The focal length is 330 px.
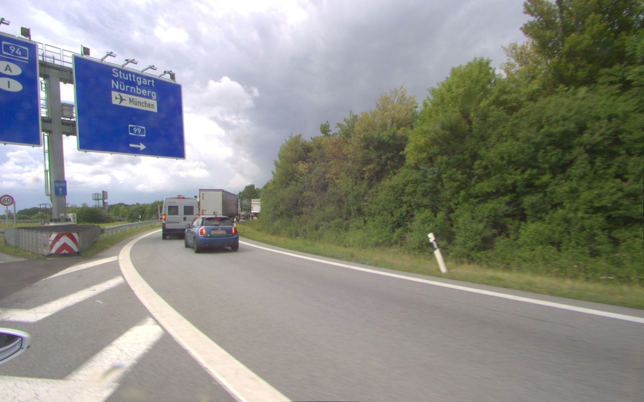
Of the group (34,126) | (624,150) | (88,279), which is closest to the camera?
(88,279)

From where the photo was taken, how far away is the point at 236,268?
9.16 meters

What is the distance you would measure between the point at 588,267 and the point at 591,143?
10.5 ft

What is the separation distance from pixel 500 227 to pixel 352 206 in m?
8.00

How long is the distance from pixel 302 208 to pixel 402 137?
8653 millimetres

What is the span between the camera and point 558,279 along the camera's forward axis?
6963mm

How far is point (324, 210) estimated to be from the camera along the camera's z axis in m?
21.2

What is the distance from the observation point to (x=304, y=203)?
2578 centimetres

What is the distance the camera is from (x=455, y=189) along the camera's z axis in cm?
1210

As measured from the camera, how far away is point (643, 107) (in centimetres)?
878

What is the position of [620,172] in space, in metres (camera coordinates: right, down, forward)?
(7.75, -0.86, 8.57)

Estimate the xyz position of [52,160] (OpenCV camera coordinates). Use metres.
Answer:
(-16.79, -2.76, 20.46)

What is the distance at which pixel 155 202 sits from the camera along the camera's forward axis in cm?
5458

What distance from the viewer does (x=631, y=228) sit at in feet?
27.3

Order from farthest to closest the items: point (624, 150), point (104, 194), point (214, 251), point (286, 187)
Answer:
point (104, 194) > point (286, 187) > point (214, 251) > point (624, 150)

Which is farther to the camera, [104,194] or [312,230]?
[104,194]

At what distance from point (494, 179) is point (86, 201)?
2821 inches

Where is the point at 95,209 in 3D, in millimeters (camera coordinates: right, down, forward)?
(-42751, 444, 62010)

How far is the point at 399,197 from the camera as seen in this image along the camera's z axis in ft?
48.9

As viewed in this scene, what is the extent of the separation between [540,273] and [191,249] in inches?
490

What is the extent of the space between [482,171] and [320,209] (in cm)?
1188

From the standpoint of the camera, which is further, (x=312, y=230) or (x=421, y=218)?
(x=312, y=230)

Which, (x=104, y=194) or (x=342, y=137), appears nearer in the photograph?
(x=342, y=137)
